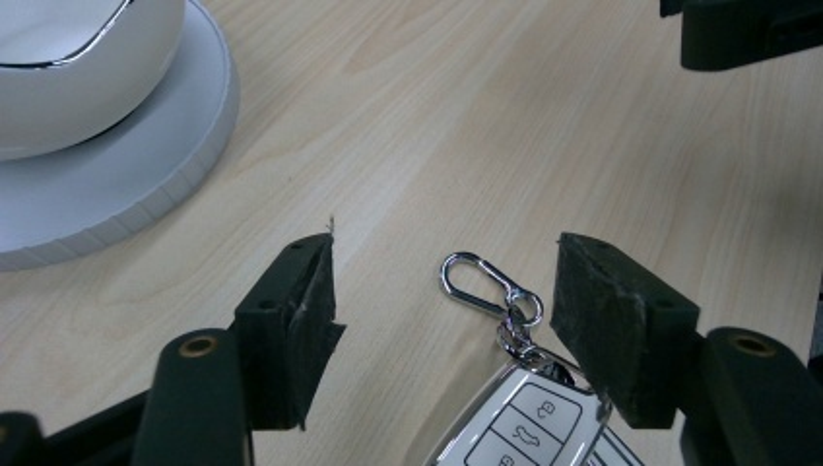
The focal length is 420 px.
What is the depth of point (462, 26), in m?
0.25
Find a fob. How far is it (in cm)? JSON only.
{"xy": [532, 422], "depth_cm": 13.8}
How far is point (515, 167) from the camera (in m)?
0.21
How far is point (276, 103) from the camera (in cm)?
21.2
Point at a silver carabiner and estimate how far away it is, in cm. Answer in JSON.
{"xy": [519, 294], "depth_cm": 17.7}
